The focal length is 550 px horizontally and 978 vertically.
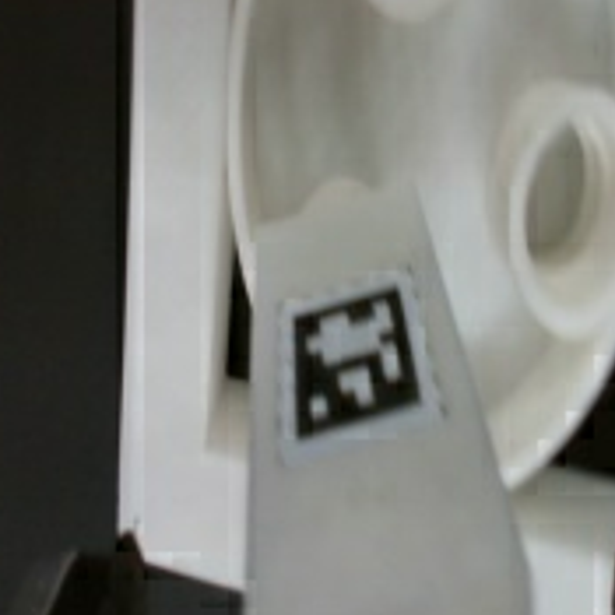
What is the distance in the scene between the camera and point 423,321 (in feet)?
0.309

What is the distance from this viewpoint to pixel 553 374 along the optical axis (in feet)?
0.456

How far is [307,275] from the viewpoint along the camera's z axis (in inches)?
4.27

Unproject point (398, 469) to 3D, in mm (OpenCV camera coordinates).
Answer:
(13, 13, 78)

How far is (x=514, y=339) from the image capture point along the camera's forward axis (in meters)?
0.149

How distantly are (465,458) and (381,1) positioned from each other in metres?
0.069

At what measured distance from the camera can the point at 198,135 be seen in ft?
0.414

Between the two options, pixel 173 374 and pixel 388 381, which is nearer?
pixel 388 381

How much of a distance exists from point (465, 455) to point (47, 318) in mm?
131

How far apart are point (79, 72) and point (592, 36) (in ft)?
0.444

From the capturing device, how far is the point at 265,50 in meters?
0.141

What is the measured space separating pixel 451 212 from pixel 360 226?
0.146ft

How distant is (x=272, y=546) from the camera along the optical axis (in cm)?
7.6

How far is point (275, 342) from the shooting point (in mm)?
99

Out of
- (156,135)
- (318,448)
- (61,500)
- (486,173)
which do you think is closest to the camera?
(318,448)

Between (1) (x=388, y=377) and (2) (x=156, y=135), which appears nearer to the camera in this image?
(1) (x=388, y=377)

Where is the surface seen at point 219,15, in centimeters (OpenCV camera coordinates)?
(-1.9, -3.6, 12.2)

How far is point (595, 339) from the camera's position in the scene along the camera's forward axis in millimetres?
132

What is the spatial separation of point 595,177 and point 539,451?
4.3 cm

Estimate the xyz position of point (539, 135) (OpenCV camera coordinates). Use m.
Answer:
(0.053, -0.022, 0.124)

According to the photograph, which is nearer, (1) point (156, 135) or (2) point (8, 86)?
(1) point (156, 135)

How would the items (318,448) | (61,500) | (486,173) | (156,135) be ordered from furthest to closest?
(61,500)
(486,173)
(156,135)
(318,448)
